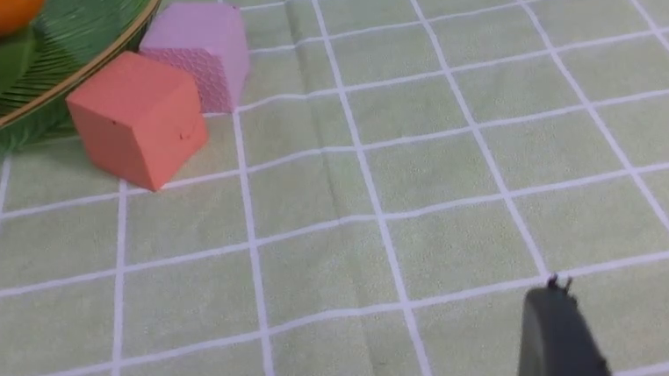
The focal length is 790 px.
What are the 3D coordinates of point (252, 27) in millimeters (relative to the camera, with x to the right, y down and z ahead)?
(-41, -80, 390)

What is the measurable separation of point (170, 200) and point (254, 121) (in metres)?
0.053

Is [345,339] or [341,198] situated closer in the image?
[345,339]

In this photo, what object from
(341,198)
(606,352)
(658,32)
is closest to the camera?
(606,352)

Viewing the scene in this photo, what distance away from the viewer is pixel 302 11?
39.6cm

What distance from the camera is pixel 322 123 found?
0.335 metres

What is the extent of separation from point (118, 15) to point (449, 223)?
20.4cm

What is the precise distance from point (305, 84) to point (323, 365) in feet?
0.471

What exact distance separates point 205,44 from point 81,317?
4.70 inches

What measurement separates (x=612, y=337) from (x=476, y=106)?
0.118m

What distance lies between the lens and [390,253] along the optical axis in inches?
11.16

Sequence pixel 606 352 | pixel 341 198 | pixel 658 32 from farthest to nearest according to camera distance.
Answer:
pixel 658 32 → pixel 341 198 → pixel 606 352

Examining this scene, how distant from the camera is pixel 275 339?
0.860ft

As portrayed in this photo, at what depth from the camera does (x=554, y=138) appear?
1.042 feet

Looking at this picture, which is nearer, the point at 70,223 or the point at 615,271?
the point at 615,271

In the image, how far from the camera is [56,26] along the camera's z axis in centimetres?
40.2

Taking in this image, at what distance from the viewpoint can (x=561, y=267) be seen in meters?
0.274

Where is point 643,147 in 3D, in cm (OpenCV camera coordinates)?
(12.0, -1.6, 31.0)

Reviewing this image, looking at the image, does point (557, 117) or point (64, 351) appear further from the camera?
point (557, 117)

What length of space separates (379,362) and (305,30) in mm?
189

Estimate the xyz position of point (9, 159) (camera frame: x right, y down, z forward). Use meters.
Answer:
(-0.137, -0.012, 0.335)

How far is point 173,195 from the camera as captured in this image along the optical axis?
0.313m

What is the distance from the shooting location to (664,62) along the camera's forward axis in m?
0.345
